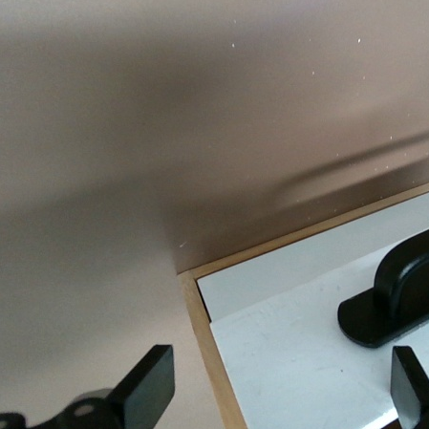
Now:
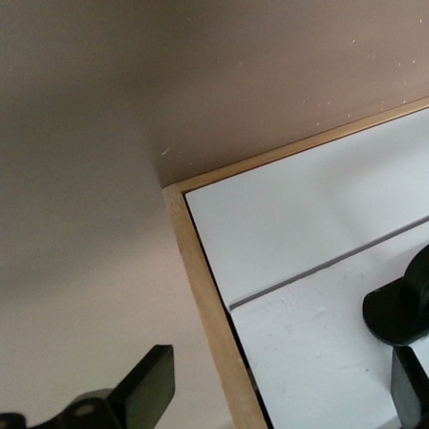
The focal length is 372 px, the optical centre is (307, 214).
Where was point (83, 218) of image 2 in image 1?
[109, 301]
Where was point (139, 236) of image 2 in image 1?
[153, 315]
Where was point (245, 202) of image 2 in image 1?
[248, 286]
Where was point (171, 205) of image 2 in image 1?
[185, 290]
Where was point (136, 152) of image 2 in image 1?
[159, 245]
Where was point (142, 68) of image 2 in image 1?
[172, 182]
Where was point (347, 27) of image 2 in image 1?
[332, 145]
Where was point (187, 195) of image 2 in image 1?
[199, 280]
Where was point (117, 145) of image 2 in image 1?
[145, 241]
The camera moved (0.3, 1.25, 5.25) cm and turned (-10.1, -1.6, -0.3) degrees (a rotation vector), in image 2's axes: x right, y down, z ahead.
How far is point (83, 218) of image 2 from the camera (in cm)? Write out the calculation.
Match in image 1: (109, 301)
Lens distortion: small
Without the rotation = (109, 301) rotated by (10.1, 1.6, 0.3) degrees = (127, 232)
Parallax in x = 127 - 83 = 44 px
Pixels from centre = 127 - 307 = -180 px
Depth = (focal length · move right - pixels from centre · move ahead) / parallax = (372 · 0.3 - (-180) · 5.25) / 44 = (111.6 - (-945)) / 44 = 1056.6 / 44 = 24.0 cm
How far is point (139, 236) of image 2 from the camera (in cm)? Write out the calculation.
Match in image 1: (153, 315)
Lens distortion: small
Without the rotation = (153, 315) rotated by (10.1, 1.6, 0.3) degrees = (169, 246)
Parallax in x = 169 - 139 = 30 px
Pixels from centre = 169 - 307 = -138 px
Depth = (focal length · move right - pixels from centre · move ahead) / parallax = (372 · 0.3 - (-138) · 5.25) / 30 = (111.6 - (-724.5)) / 30 = 836.1 / 30 = 27.9 cm
